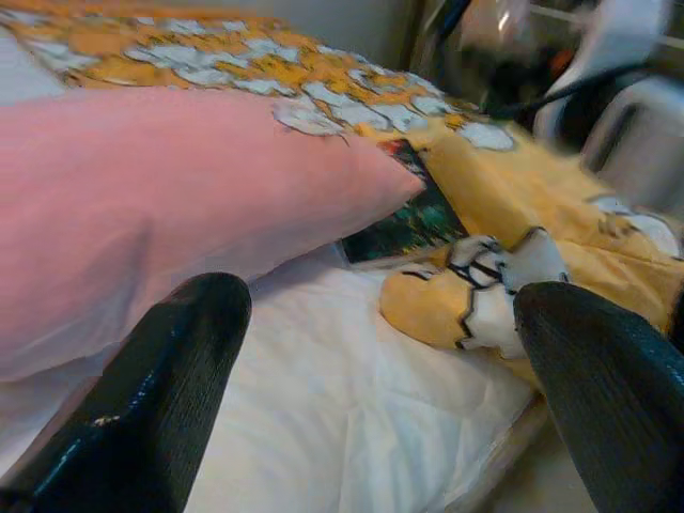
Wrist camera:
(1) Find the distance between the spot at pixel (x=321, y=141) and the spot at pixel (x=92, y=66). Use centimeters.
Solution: 59.3 centimetres
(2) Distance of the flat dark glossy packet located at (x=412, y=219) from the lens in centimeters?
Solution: 50.4 centimetres
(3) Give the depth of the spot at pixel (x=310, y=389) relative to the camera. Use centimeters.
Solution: 33.4 centimetres
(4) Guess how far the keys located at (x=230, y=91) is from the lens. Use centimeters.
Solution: I can't find the keys in this picture.
